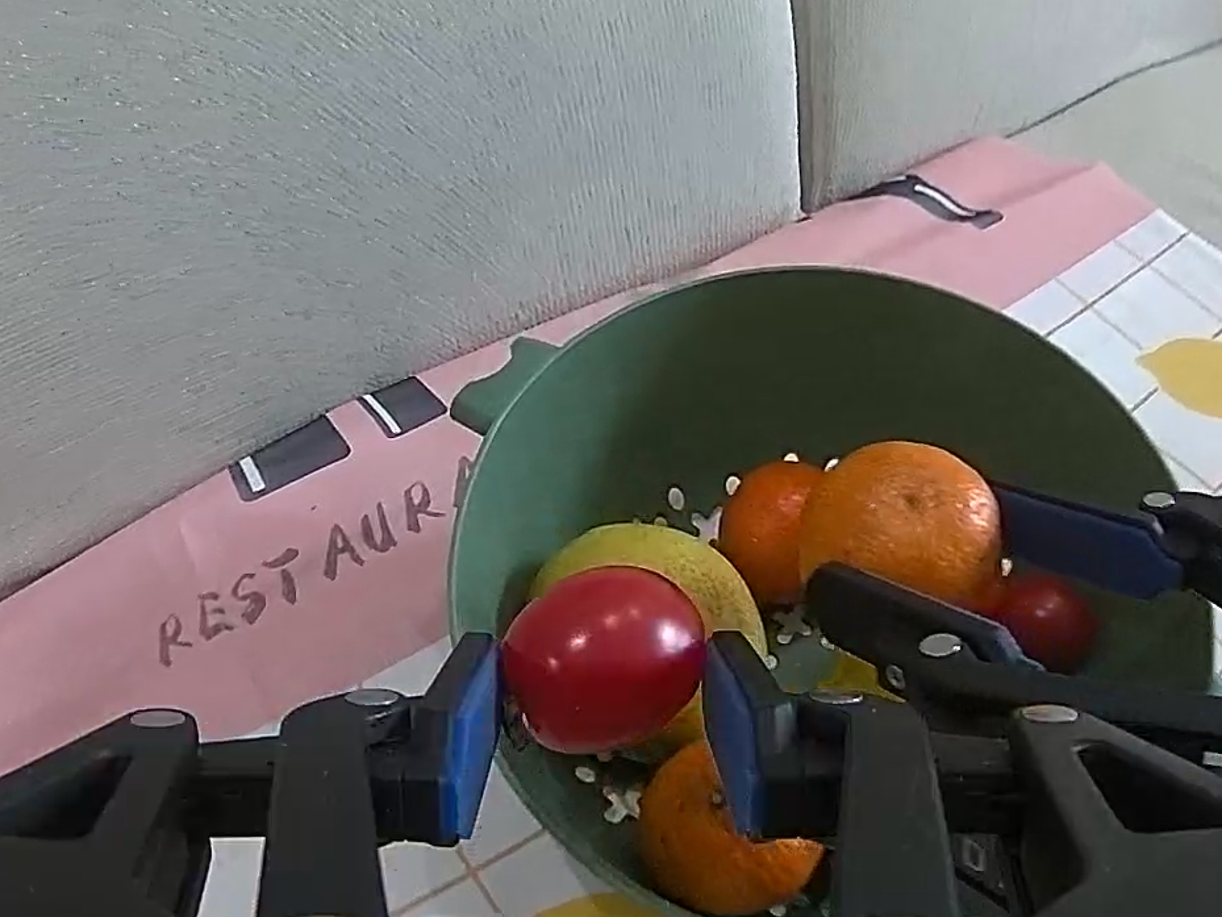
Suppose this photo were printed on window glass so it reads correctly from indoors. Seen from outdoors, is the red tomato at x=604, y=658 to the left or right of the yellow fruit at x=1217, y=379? Right.
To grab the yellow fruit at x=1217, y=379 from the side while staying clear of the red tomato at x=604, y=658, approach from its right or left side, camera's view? Right.
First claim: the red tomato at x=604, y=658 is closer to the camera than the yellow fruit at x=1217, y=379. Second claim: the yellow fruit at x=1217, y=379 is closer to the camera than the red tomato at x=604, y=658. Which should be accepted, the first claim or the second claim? The first claim.
